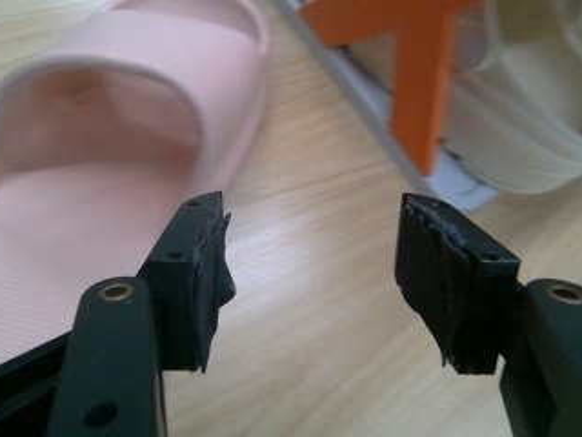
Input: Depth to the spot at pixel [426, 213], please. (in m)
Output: about 0.097 m
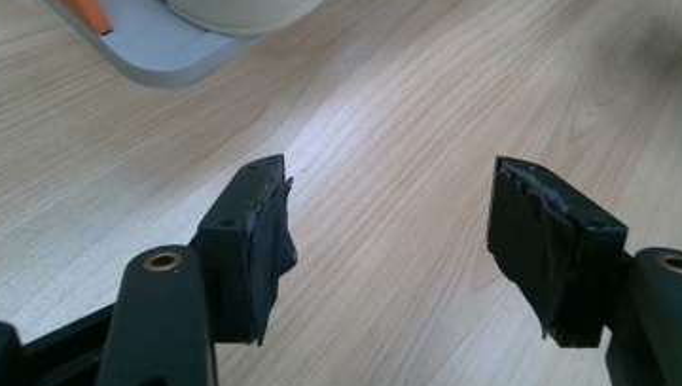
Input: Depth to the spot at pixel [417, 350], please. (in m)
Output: about 0.171 m
